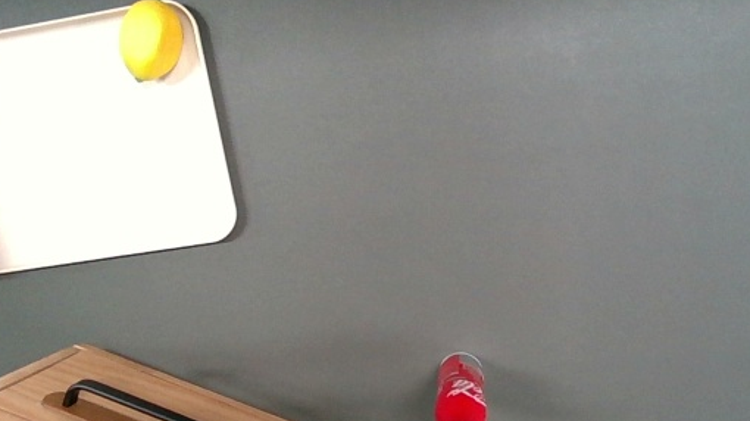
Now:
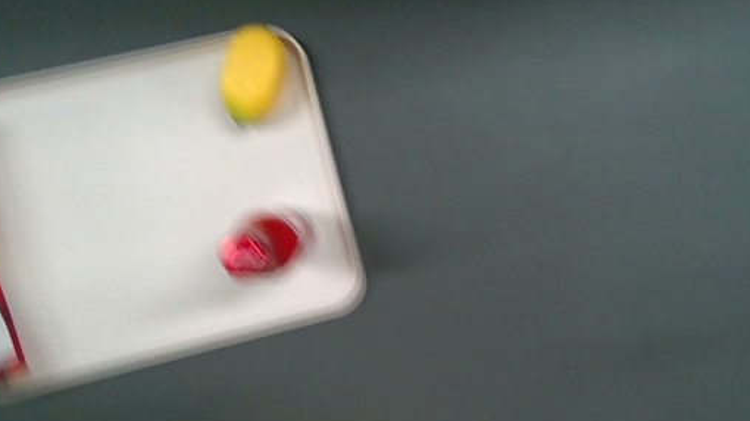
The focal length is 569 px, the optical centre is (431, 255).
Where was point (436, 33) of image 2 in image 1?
[309, 6]
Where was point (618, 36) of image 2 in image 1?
[478, 13]
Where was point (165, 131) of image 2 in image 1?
[88, 82]
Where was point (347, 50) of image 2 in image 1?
[233, 20]
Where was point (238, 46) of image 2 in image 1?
[132, 17]
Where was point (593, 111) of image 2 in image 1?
[449, 83]
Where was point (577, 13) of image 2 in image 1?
out of view
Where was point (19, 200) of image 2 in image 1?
out of view
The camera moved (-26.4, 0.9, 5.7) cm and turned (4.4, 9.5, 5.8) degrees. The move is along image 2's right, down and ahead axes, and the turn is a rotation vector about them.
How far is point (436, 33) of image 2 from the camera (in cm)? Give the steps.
Same point in image 1: (309, 6)
Lens distortion: small
With the camera's turn undone = (309, 6) rotated by (-4.4, -9.5, -5.8) degrees = (188, 63)
Parallax in x = 188 − 436 = -248 px
Pixels from centre = 188 − 431 = -243 px
Depth = (focal length × move right − pixels from centre × move ahead) ÷ parallax = (569 × (-26.4) − (-243) × 5.7) ÷ (-248) = (-15021.6 − (-1385.1)) ÷ (-248) = -13636.5 ÷ (-248) = 55.0 cm
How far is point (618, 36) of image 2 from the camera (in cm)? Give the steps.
Same point in image 1: (478, 13)
Lens distortion: small
With the camera's turn undone = (478, 13) rotated by (-4.4, -9.5, -5.8) degrees = (362, 64)
Parallax in x = 362 − 618 = -256 px
Pixels from centre = 362 − 431 = -69 px
Depth = (focal length × move right − pixels from centre × move ahead) ÷ parallax = (569 × (-26.4) − (-69) × 5.7) ÷ (-256) = (-15021.6 − (-393.3)) ÷ (-256) = -14628.3 ÷ (-256) = 57.1 cm
